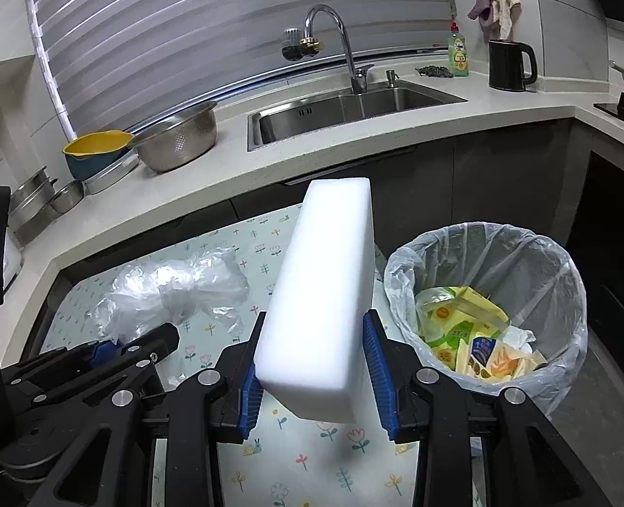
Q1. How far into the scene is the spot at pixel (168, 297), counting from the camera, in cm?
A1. Around 15.6 cm

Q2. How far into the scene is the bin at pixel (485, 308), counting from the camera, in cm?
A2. Around 33.6 cm

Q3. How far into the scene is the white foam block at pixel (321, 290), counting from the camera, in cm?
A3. Around 10.1 cm

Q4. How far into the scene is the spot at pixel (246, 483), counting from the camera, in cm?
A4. Around 20.2 cm

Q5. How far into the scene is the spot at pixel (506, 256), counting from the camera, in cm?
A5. Around 36.8 cm

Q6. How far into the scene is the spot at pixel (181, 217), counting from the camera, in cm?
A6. Around 56.1 cm

